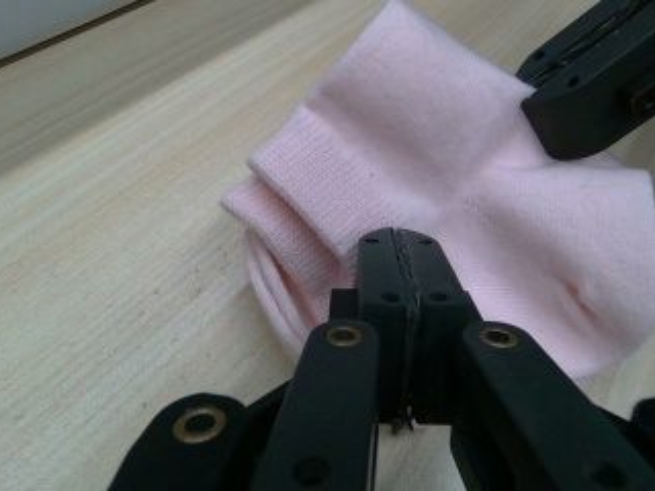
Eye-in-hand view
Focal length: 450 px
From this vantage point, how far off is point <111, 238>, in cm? 12.7
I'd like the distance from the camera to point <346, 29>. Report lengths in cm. 19.1
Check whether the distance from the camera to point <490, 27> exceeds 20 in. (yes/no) No
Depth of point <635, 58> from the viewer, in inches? 3.6
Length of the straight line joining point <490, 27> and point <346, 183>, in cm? 15.7
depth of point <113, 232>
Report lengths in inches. 5.0
